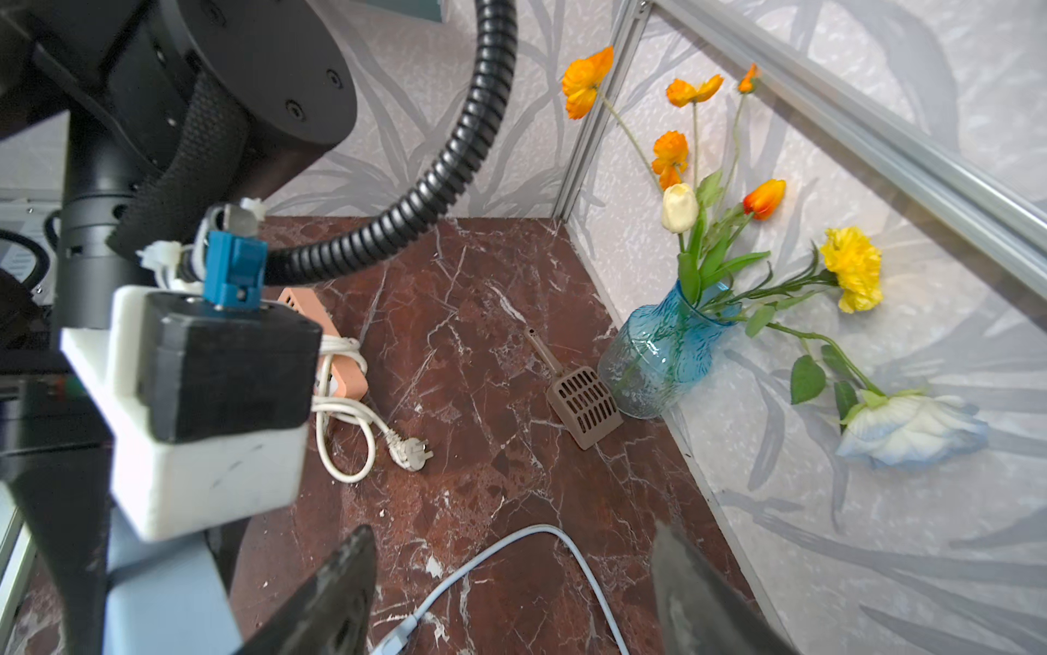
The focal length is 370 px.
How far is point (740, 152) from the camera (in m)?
0.457
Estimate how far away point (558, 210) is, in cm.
81.5
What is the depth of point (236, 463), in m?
0.082
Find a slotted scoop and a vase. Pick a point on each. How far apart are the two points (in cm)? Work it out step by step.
Slotted scoop: at (579, 397), depth ≈ 53.0 cm
Vase: at (656, 360), depth ≈ 48.1 cm
Difference across the image ≈ 10.5 cm
Depth difference = 53.0 - 48.1 = 4.9 cm
Straight-line distance = sqrt(difference across the image^2 + depth difference^2) = sqrt(10.5^2 + 4.9^2) = 11.6 cm
